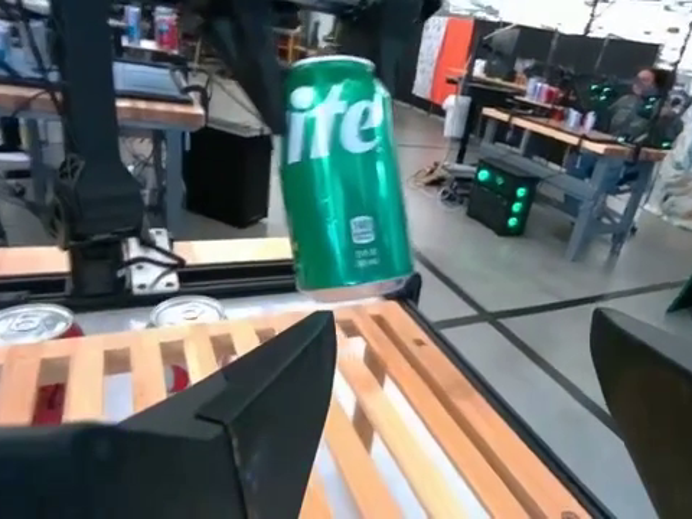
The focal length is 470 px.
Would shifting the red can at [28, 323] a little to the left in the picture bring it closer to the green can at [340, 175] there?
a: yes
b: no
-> b
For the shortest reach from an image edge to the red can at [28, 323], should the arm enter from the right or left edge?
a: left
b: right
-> a
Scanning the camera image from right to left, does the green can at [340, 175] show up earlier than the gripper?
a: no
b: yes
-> a
